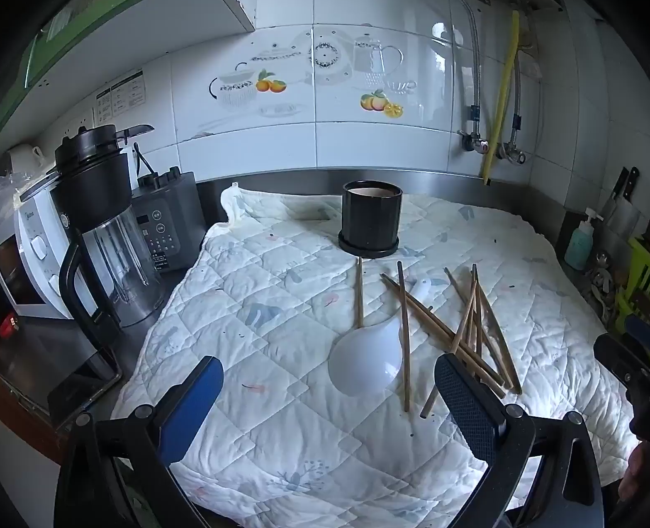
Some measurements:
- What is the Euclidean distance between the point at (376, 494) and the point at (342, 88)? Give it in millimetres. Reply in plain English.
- Around 647 mm, point to point.
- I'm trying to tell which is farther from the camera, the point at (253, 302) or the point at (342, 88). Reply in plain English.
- The point at (342, 88) is further away.
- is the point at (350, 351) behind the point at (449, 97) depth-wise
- no
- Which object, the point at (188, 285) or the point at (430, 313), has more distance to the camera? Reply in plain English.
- The point at (188, 285).
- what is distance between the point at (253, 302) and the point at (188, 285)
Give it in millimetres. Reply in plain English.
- 128 mm or so.
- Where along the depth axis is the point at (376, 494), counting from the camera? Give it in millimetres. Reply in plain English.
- Estimated at 142 mm.
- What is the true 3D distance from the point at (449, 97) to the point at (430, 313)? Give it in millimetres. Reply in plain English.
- Around 518 mm, point to point.
